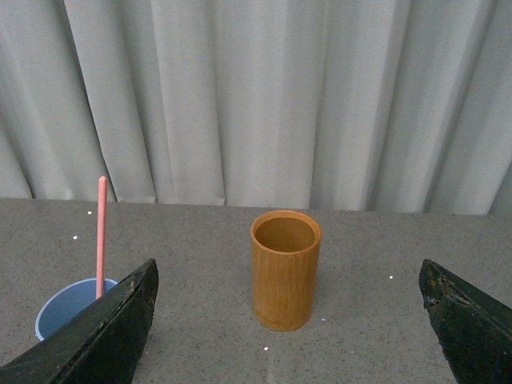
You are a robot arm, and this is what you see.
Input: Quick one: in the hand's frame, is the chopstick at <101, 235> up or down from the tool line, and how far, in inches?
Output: Go 4 in down.
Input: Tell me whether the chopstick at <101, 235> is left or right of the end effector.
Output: My answer: left.
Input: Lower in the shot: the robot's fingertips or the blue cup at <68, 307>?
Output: The blue cup at <68, 307> is lower in the shot.
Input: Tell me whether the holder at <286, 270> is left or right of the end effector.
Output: My answer: right.
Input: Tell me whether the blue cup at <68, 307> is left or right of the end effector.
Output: My answer: left.
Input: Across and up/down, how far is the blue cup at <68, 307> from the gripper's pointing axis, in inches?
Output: Move the gripper 8 in left and 8 in down.
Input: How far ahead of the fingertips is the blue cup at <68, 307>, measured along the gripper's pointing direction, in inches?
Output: Estimated 6 in.
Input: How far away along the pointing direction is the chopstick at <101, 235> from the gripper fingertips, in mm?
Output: Roughly 146 mm.
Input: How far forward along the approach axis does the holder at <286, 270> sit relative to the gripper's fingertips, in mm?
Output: 180 mm along the approach axis.
